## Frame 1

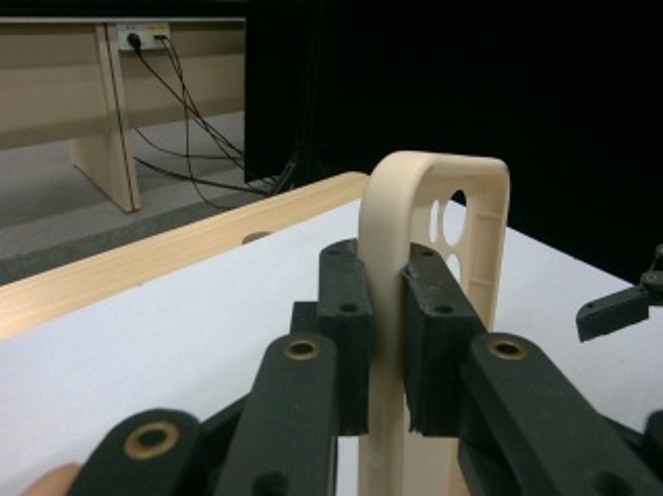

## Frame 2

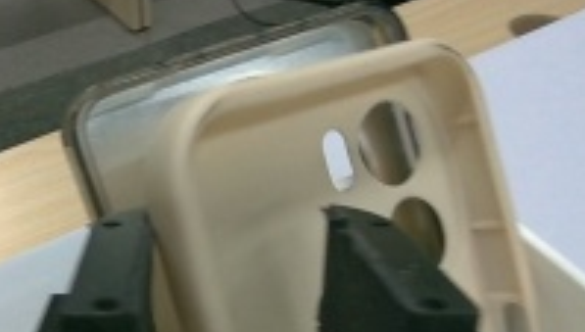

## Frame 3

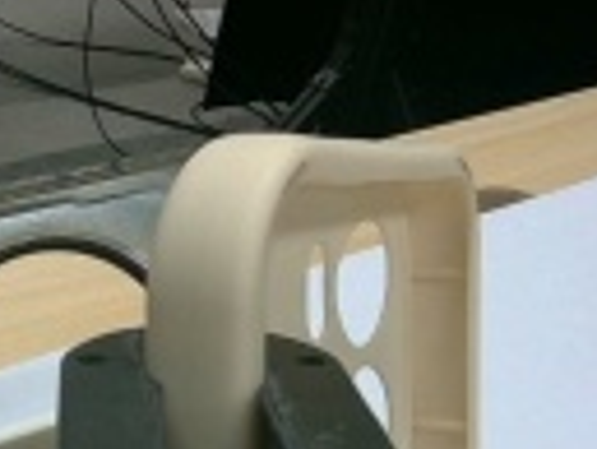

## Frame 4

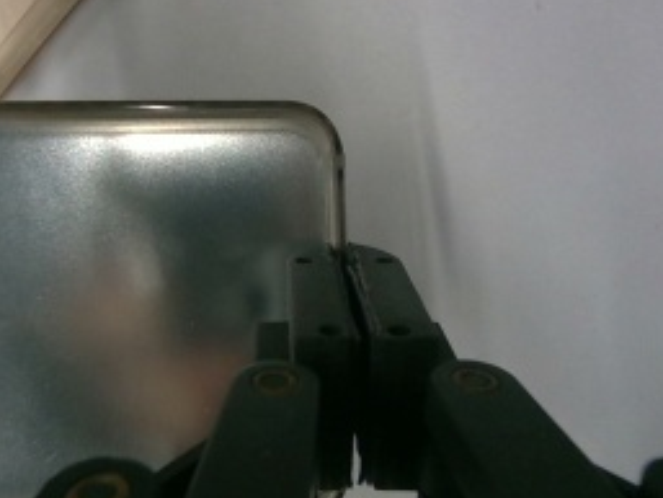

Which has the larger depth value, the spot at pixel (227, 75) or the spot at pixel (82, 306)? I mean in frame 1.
The spot at pixel (227, 75)
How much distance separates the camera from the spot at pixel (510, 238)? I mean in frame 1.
Around 53.8 centimetres
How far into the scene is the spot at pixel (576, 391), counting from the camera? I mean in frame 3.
Around 36.8 centimetres
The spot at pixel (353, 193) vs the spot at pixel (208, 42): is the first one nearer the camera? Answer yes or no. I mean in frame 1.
Yes
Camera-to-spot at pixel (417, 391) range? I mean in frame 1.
Around 8.2 centimetres
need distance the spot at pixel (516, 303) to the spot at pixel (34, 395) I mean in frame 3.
Around 19.7 centimetres
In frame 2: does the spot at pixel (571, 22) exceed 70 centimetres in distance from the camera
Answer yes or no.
No
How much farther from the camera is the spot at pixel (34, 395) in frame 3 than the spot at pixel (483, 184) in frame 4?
16.9 centimetres
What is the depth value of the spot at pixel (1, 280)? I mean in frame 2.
Around 23.8 centimetres
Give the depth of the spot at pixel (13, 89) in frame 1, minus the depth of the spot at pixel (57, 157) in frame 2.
98.9 centimetres
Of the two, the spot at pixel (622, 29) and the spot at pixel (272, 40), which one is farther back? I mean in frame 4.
The spot at pixel (272, 40)
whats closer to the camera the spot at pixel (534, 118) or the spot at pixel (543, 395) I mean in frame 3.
The spot at pixel (543, 395)
